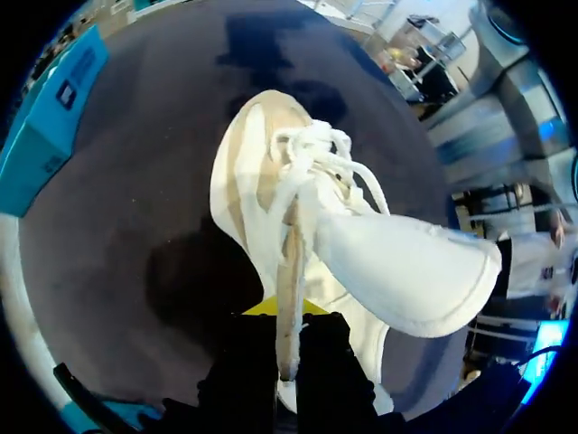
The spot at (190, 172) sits 18.7 cm from the camera.
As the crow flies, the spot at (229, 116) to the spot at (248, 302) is 21.9 cm.
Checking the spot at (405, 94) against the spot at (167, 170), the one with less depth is the spot at (167, 170).
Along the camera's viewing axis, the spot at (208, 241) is 18.3 cm out.
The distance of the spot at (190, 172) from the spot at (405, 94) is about 217.2 cm.
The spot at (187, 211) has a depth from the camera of 18.2 cm.
